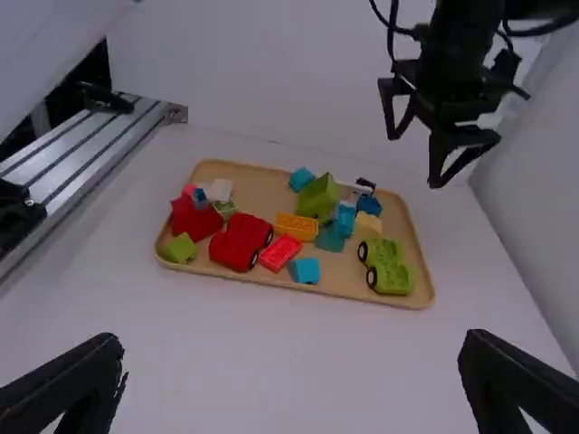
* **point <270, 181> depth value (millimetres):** 634
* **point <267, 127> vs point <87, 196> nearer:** point <87, 196>
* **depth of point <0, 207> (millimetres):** 393
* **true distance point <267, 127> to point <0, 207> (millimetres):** 487
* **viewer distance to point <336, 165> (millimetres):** 733
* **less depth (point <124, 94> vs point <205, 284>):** point <205, 284>
